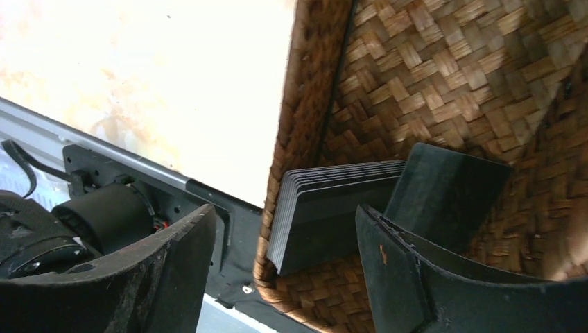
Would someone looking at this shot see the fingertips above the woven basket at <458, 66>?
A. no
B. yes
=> A
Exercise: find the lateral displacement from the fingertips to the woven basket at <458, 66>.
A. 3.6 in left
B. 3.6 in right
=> B
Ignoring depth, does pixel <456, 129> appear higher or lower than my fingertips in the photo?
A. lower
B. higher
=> B
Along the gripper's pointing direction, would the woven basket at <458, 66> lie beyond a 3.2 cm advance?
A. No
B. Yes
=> B
